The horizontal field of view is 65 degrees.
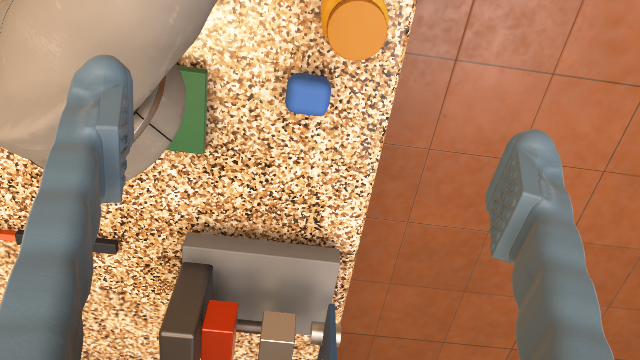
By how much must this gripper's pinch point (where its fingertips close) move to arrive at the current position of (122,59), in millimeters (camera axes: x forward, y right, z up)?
(28, -80, 32)

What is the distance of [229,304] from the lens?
1.967 feet

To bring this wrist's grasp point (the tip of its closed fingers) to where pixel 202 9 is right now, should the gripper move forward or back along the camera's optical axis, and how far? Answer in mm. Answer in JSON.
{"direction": "forward", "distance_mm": 33}

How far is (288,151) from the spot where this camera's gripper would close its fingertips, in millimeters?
438

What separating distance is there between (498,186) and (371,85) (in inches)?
16.07

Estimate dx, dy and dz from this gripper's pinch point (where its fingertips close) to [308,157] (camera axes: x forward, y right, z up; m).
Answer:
(0.440, -0.014, 0.011)

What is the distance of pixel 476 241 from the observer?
185.5 cm

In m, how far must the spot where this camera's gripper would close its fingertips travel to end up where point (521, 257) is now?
0.076

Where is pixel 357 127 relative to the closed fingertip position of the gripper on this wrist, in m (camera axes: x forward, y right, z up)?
(0.419, 0.044, 0.045)

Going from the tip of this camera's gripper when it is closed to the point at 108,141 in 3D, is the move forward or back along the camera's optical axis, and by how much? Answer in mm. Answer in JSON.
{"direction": "back", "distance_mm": 43}

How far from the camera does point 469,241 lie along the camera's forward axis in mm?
1855

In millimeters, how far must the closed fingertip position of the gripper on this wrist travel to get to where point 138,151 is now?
107

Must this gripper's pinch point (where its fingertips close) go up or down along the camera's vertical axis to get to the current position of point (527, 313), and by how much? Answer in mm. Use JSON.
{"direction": "down", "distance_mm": 48}

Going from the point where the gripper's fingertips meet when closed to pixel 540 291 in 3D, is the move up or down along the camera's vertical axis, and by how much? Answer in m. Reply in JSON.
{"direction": "down", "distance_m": 0.042}

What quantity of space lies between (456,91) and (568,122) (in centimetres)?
38.3

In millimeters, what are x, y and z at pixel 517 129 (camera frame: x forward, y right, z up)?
(1611, 627, 160)

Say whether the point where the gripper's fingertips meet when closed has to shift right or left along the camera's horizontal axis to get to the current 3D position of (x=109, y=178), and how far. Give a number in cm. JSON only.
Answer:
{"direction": "left", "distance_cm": 5.8}

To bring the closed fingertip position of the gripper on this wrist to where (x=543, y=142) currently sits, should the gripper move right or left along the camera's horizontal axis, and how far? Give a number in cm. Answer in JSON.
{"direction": "right", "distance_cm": 7.1}

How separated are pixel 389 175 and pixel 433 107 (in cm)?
27.4

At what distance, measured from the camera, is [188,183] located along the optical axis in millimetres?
636
